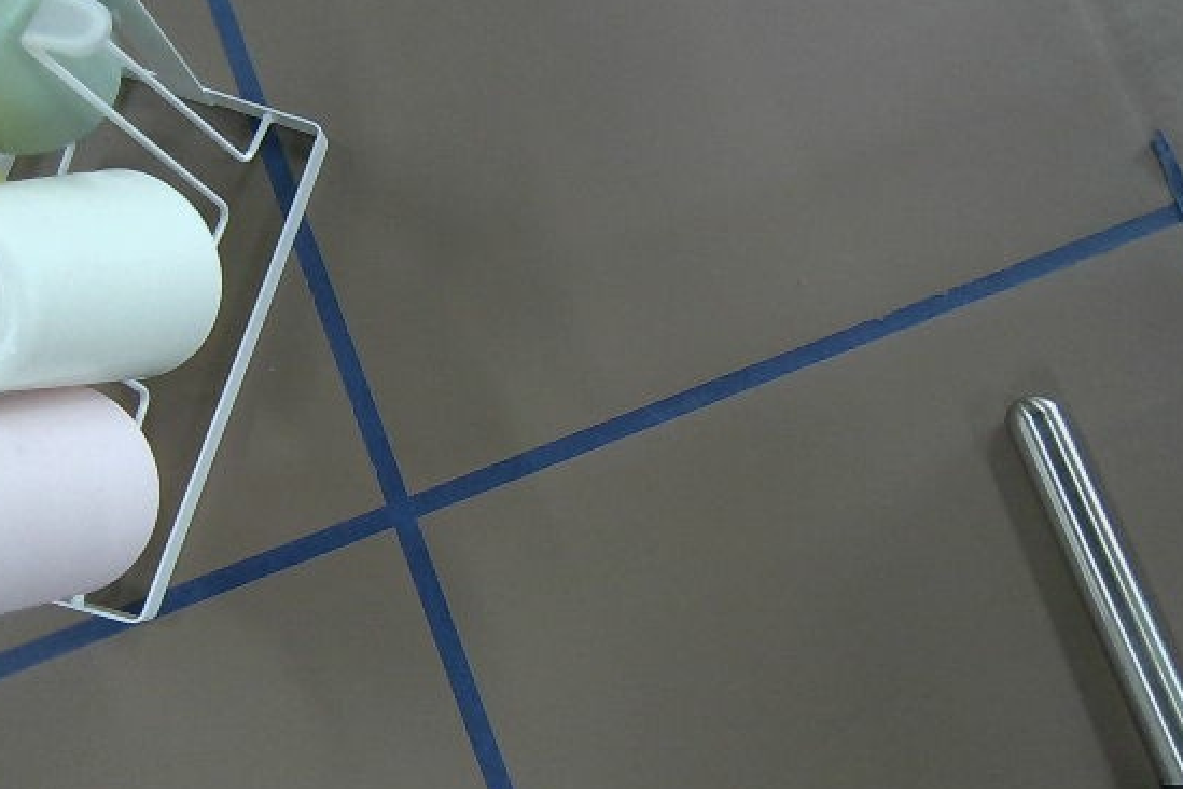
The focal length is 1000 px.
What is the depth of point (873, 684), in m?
0.438
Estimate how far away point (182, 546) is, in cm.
42.8
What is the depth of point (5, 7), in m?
0.303
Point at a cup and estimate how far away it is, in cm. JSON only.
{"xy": [80, 279], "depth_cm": 30.0}
